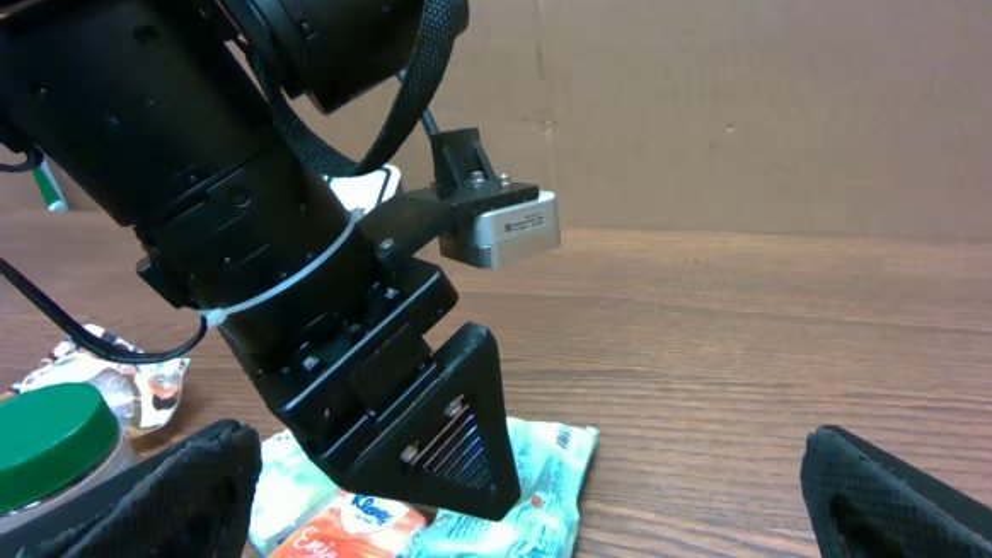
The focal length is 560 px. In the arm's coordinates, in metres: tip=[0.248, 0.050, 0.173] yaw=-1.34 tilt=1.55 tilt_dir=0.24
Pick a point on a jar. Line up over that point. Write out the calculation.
Jar: pixel (65, 449)
Going straight down, the gripper lands: below the image
Error right in the image ≈ -0.232 m
Error up in the image ≈ 0.117 m
Image right, in the arm's axes = (cos(yaw), sin(yaw)) = (cos(-1.34), sin(-1.34)) = (0.229, -0.973)
Image up, in the arm's axes = (-sin(yaw), cos(yaw)) = (0.973, 0.229)
Move = error right · image right + error up · image up = -0.232 · (0.229, -0.973) + 0.117 · (0.973, 0.229) = (0.061, 0.253) m
New position = tip + move = (0.248, 0.050) + (0.061, 0.253) = (0.309, 0.303) m
Distance to move = √(0.061² + 0.253²) = 0.260 m
Lined up before the move (within 0.02 m)? 0.260 ≥ 0.02, so no
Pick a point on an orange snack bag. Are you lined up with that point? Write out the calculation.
Orange snack bag: pixel (365, 526)
Going straight down, the gripper lands: below the image
Error right in the image ≈ -0.097 m
Error up in the image ≈ 0.110 m
Image right, in the arm's axes = (cos(yaw), sin(yaw)) = (cos(-1.34), sin(-1.34)) = (0.229, -0.973)
Image up, in the arm's axes = (-sin(yaw), cos(yaw)) = (0.973, 0.229)
Move = error right · image right + error up · image up = -0.097 · (0.229, -0.973) + 0.110 · (0.973, 0.229) = (0.085, 0.120) m
New position = tip + move = (0.248, 0.050) + (0.085, 0.120) = (0.333, 0.170) m
Distance to move = √(0.085² + 0.120²) = 0.147 m
Lined up (within 0.02 m)? 0.147 ≥ 0.02, so no
